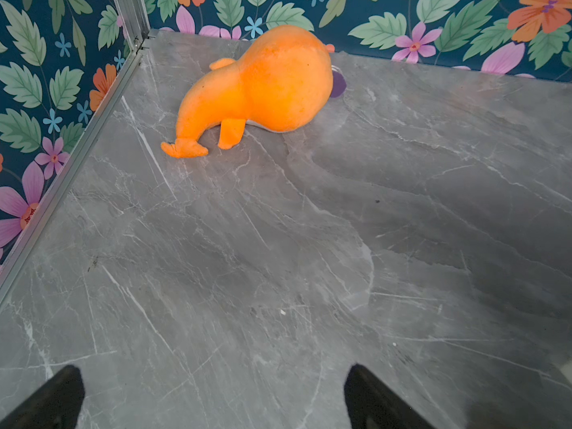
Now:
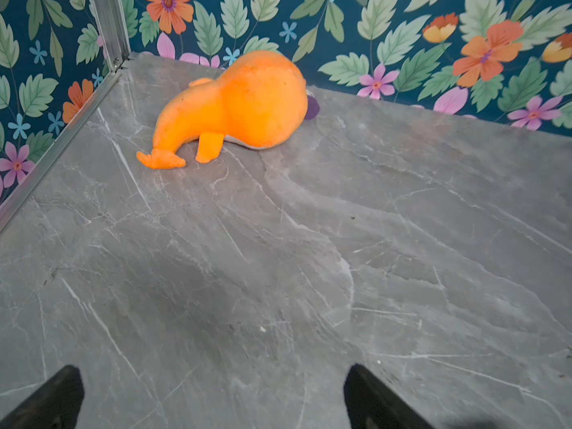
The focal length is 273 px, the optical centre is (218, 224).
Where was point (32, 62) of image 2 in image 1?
[59, 56]
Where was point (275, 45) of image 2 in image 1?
[300, 10]
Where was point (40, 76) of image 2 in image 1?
[66, 68]
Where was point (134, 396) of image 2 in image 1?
[169, 367]
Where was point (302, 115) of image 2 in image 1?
[327, 95]
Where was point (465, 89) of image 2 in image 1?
[522, 44]
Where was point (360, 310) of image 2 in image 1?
[378, 295]
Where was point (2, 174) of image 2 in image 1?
[42, 167]
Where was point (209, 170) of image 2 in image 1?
[231, 156]
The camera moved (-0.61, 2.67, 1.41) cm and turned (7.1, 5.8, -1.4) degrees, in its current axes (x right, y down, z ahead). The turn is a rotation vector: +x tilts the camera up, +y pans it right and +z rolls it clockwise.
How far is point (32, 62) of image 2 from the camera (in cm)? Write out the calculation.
Match in image 1: (59, 56)
Lens distortion: small, but non-square pixels can throw off triangulation
Depth: about 37.2 cm
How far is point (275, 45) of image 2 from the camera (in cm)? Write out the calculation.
Match in image 1: (300, 10)
Lens distortion: small, but non-square pixels can throw off triangulation
Depth: about 45.4 cm
